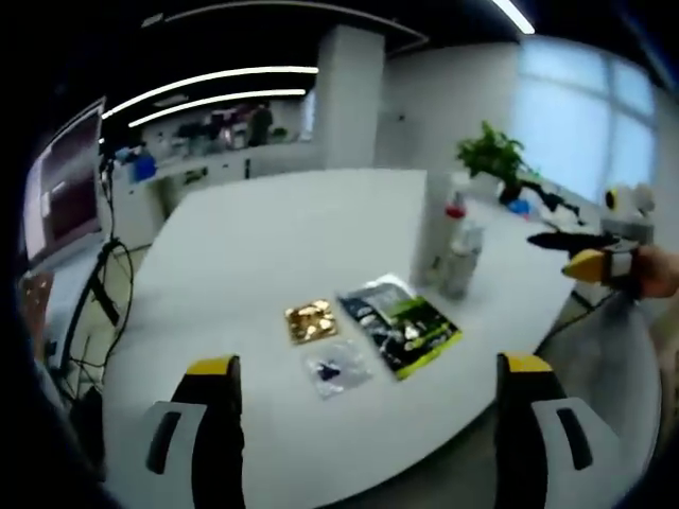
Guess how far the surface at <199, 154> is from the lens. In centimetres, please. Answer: 285.7cm.
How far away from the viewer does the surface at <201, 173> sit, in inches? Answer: 104.2in.
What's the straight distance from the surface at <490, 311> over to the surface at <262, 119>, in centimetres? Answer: 474.8cm.
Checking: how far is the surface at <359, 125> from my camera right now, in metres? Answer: 2.523m.
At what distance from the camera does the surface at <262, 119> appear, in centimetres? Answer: 345.5cm.
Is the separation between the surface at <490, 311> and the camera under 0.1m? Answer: No.
